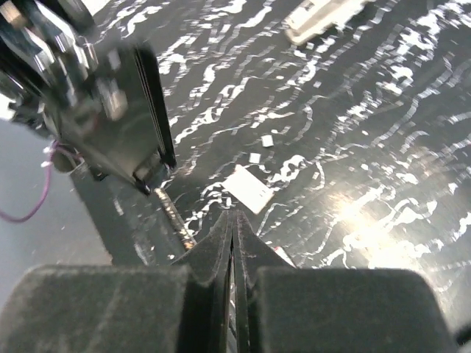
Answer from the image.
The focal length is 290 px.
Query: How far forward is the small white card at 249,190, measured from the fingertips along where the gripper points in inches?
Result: 6.9 inches
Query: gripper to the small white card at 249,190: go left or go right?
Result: Right
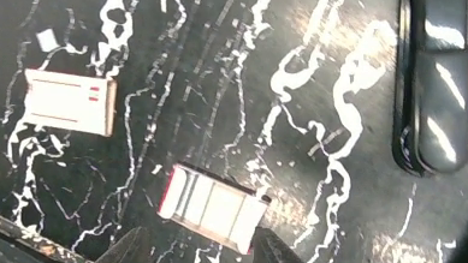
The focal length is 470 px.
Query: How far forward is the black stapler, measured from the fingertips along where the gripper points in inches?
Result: 4.1 inches
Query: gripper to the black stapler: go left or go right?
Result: Right
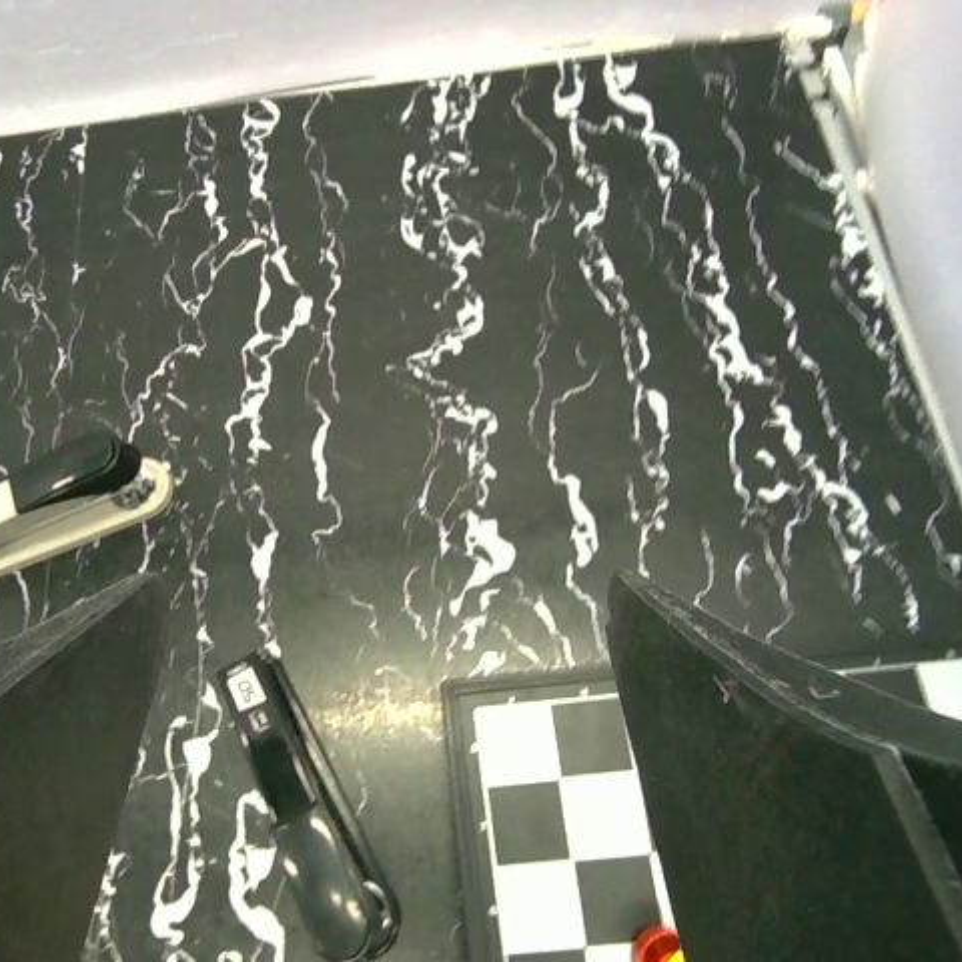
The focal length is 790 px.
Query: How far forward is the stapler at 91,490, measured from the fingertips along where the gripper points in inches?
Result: 7.4 inches
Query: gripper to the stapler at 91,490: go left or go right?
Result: Left
